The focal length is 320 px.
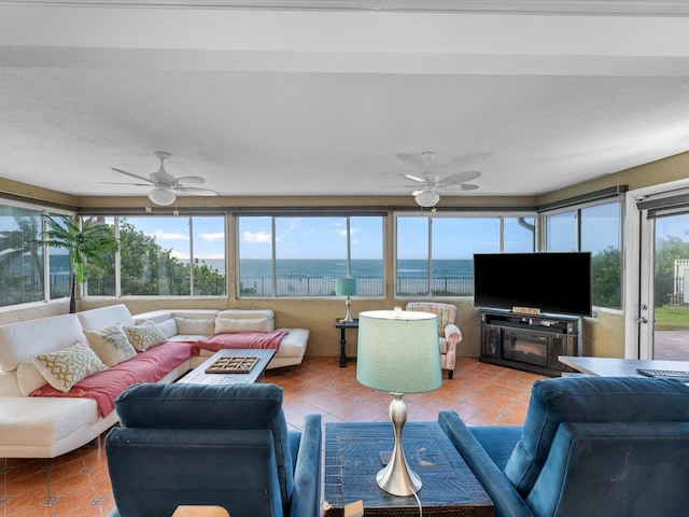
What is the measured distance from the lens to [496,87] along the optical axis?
6.54 ft

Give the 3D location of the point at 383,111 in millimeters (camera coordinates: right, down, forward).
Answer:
(281, -1052, 2314)

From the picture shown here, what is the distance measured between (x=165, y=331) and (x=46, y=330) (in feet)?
5.33

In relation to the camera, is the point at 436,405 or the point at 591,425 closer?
the point at 591,425

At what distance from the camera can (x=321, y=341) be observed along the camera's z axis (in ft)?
17.0

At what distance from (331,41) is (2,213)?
5434 millimetres

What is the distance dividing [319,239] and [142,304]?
3092mm

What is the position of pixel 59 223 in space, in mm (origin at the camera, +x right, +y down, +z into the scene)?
(-4499, -553, 5109)

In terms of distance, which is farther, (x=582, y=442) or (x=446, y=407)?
(x=446, y=407)

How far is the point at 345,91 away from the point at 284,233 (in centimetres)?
358

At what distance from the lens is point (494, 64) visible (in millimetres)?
1306

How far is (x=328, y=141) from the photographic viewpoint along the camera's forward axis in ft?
9.50

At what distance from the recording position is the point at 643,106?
2209 mm

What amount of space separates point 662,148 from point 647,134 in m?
0.56

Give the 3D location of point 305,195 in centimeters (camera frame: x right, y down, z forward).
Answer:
(-63, -101, 521)

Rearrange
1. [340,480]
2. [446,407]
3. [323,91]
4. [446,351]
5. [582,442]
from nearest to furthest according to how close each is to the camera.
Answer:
[582,442] → [340,480] → [323,91] → [446,407] → [446,351]

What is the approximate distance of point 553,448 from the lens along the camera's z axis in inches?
46.0

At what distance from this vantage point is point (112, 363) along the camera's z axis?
10.7 ft

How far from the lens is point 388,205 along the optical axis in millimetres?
5180

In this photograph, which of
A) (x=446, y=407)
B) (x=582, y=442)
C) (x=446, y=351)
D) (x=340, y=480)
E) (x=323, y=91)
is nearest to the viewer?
(x=582, y=442)

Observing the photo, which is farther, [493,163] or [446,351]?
[446,351]

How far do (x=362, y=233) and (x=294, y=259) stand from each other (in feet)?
4.01

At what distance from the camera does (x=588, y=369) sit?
7.70ft
